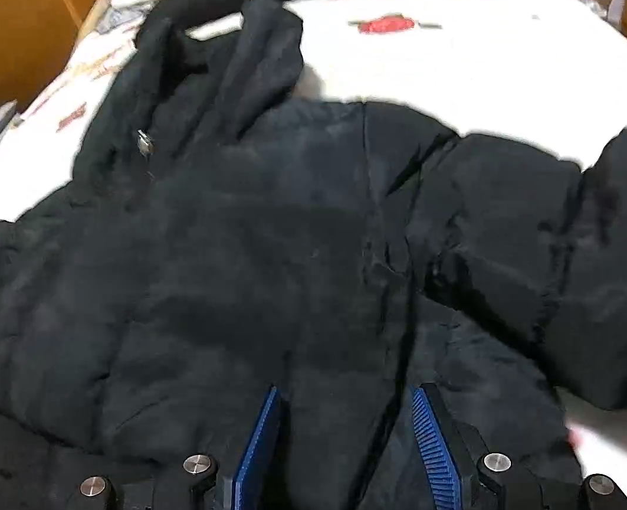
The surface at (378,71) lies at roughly 34 cm from the camera.
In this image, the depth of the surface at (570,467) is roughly 9 cm.
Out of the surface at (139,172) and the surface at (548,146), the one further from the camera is the surface at (139,172).
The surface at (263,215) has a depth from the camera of 19 cm.
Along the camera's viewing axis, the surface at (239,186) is 21 cm out.
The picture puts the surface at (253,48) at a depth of 26 cm.
